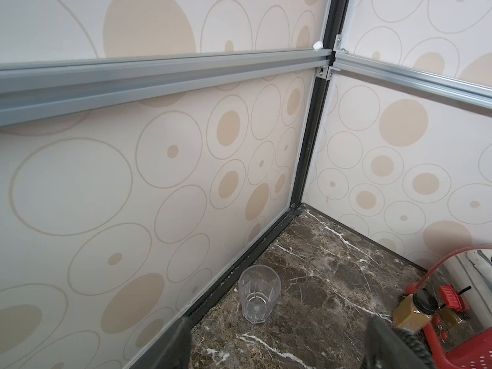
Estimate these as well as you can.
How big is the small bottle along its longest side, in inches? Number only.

3.8

